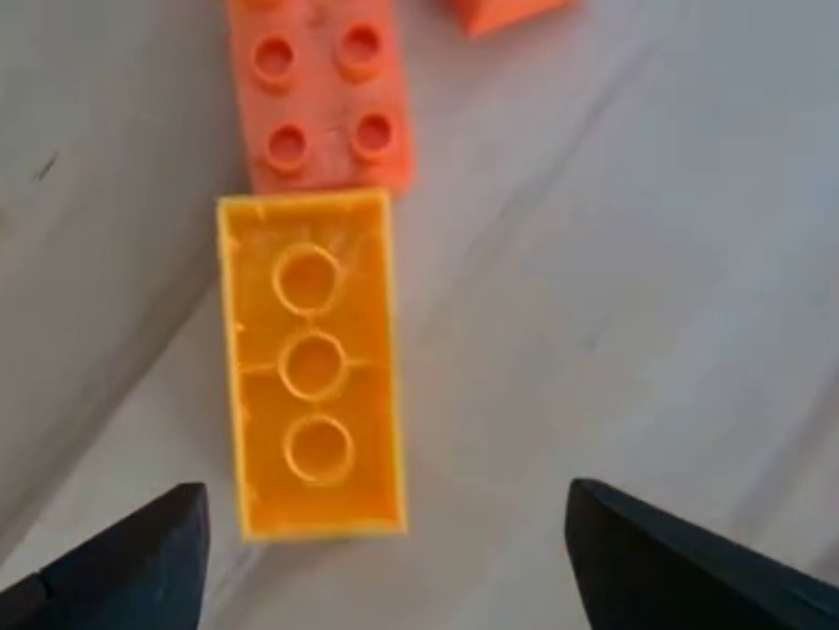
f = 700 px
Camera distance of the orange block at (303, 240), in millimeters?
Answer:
138
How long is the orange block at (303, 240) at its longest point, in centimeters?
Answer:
6.7
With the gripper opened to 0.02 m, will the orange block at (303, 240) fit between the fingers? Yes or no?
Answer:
no
